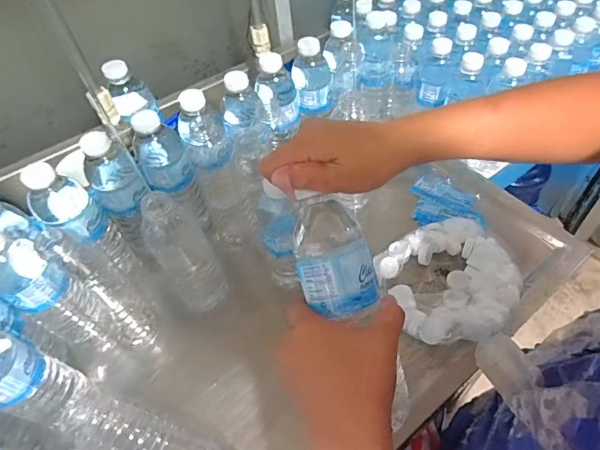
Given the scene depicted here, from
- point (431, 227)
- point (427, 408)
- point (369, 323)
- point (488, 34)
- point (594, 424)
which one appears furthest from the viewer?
point (488, 34)

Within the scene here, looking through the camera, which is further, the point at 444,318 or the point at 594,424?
the point at 444,318

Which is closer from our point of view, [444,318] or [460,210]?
[444,318]

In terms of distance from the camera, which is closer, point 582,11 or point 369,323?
point 369,323

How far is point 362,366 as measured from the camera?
11.19 inches

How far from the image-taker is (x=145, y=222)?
1.875ft

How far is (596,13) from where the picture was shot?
2.190ft

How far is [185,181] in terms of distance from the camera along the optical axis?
58.2cm

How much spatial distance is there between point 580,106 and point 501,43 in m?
0.367

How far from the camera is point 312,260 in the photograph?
0.319 m

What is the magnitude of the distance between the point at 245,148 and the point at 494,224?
39.2 cm

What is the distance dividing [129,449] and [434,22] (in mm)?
757

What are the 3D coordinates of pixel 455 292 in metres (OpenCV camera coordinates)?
(0.211, 0.092, 0.541)

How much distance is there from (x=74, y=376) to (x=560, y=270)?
2.120 feet

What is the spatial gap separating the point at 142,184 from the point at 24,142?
32.1 cm

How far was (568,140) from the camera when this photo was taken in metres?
0.326

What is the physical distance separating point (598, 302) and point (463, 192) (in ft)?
3.893

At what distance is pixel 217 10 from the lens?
78.7 centimetres

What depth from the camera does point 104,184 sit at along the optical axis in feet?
1.759

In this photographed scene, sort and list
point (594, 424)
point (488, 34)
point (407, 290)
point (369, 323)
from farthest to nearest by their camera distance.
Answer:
point (488, 34) > point (407, 290) > point (369, 323) > point (594, 424)

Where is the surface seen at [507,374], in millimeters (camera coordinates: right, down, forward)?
(145, 104, 277)

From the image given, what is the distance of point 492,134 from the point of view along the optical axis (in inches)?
12.92

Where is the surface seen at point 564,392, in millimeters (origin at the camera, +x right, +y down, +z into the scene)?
(146, 93, 216)
